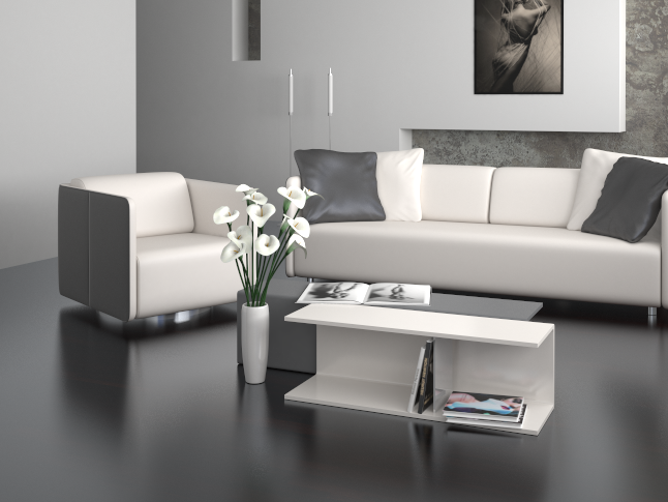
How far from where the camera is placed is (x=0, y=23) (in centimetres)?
598

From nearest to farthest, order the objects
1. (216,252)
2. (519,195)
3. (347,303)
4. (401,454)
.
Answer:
(401,454) → (347,303) → (216,252) → (519,195)

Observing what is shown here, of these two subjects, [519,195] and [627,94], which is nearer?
[519,195]

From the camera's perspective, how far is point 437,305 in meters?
3.71

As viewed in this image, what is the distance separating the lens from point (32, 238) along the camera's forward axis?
647 cm

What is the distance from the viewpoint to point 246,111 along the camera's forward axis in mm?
8463

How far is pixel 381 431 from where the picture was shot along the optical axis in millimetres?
3276

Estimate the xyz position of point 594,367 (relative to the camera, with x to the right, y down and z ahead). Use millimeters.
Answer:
(1107, 490, 3964)

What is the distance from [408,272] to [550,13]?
2.96 meters

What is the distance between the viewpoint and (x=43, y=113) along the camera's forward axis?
6.42m

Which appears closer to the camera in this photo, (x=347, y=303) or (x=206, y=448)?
(x=206, y=448)

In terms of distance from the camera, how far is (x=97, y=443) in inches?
126

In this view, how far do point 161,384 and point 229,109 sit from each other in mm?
5107

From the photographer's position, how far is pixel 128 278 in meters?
4.54

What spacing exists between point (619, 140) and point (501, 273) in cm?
278

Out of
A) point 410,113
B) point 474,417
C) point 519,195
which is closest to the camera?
point 474,417

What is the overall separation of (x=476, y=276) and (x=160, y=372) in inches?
76.4

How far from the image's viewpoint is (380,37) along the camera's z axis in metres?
7.75

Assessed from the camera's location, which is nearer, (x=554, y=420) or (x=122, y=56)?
(x=554, y=420)

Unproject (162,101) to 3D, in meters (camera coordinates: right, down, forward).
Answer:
(-1.68, -1.46, 8.88)

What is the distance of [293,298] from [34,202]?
3.23 meters

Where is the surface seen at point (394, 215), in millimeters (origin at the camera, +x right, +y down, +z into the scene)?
(379, -222, 5733)

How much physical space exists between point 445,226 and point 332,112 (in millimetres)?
2586
